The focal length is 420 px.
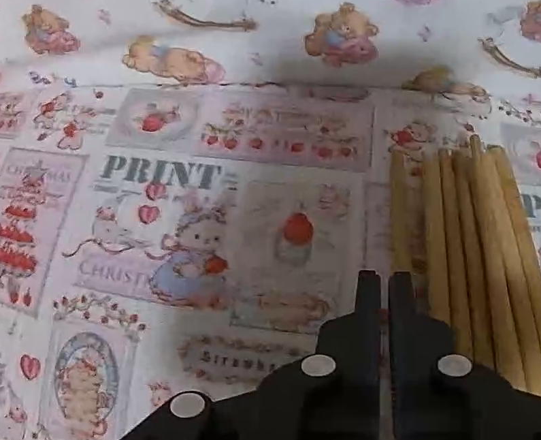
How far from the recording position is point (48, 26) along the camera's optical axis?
0.157m

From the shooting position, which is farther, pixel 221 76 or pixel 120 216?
pixel 221 76

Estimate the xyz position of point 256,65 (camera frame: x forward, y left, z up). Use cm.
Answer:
(17.7, 0.8, 6.7)

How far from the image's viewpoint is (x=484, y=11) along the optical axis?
131 millimetres

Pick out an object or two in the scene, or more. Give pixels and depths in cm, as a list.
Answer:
- worktop [108,238]: 15.8 cm

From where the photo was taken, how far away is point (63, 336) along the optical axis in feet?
0.466

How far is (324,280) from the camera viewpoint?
0.143 metres

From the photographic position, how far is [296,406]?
0.072 metres

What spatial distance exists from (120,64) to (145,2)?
0.042 meters

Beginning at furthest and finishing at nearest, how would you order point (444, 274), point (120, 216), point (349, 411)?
point (120, 216) > point (444, 274) > point (349, 411)

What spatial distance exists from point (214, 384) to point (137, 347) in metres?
0.031

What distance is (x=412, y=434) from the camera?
0.216 ft

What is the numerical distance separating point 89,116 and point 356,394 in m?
0.174

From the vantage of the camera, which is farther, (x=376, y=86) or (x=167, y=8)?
(x=376, y=86)

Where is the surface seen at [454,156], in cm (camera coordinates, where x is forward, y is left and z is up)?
(15.6, -7.4, 2.5)

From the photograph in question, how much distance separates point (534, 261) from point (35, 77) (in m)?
0.248

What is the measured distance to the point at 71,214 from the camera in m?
0.165

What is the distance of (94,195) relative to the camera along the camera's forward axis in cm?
16.8
